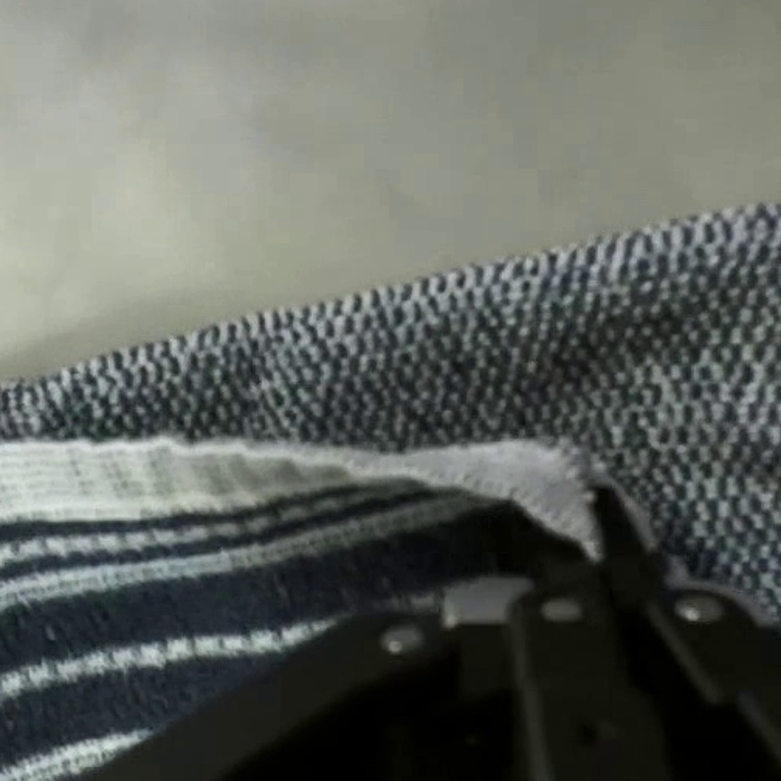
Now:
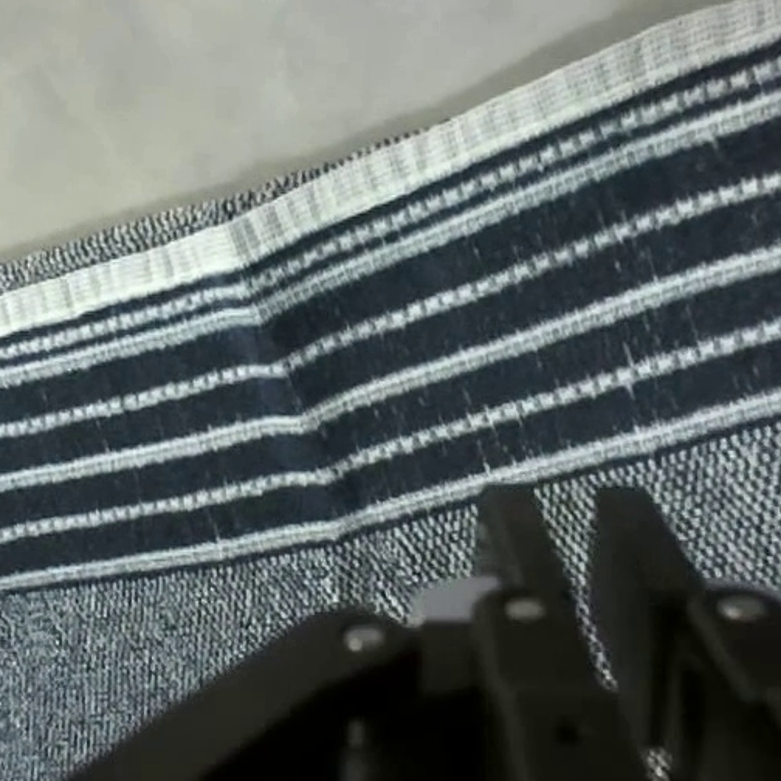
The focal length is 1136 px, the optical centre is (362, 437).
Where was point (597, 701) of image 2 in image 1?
on the gripper
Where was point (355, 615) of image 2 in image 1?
on the gripper
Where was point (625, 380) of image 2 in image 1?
hidden
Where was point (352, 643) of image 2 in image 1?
on the gripper
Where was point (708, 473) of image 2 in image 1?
out of view
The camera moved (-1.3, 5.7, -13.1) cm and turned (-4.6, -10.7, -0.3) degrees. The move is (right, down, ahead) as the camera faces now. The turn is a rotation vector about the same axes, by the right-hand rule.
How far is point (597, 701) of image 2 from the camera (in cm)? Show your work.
Same point in image 1: it moves with the camera, so can't triangulate
Estimated depth: about 10.2 cm
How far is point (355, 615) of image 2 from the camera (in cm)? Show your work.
Same point in image 1: it moves with the camera, so can't triangulate
Estimated depth: about 12.3 cm
